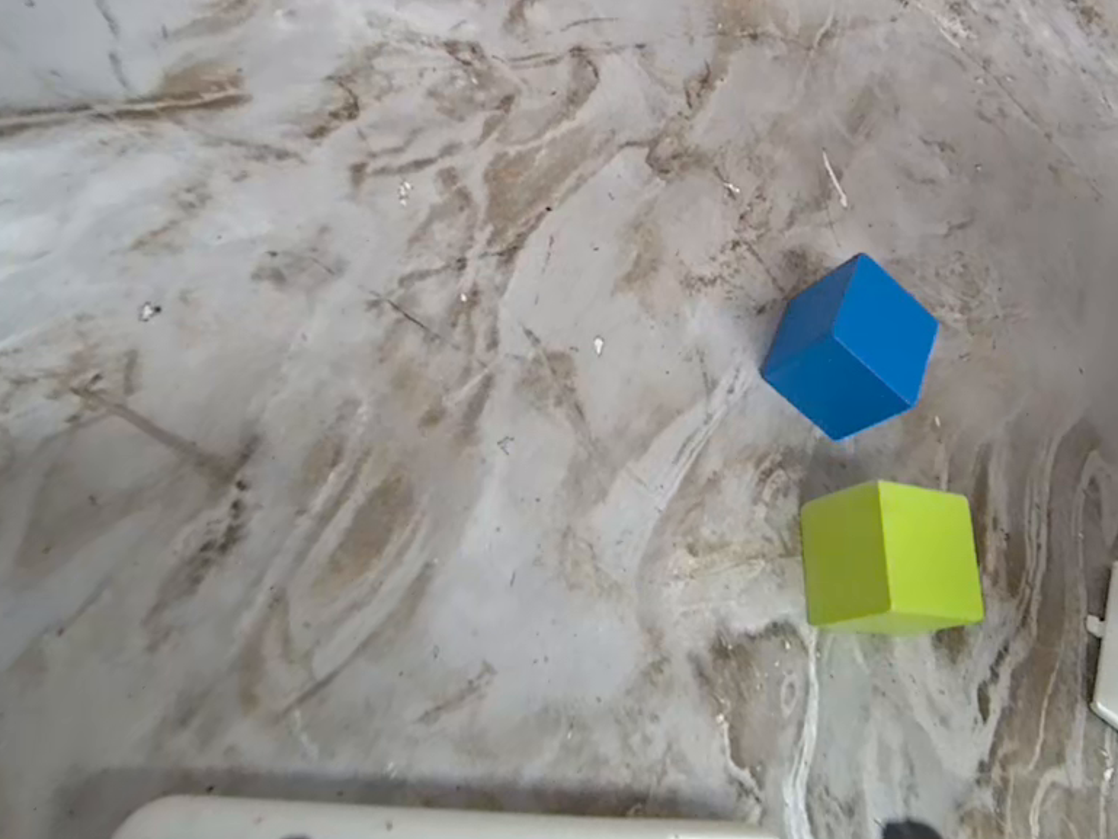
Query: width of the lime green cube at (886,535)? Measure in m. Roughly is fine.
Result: 0.04
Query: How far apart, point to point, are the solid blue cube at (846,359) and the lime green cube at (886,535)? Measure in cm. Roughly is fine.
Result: 4
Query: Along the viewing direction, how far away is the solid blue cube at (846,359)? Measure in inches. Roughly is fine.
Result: 10
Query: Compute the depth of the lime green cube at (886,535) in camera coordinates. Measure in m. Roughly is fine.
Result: 0.23
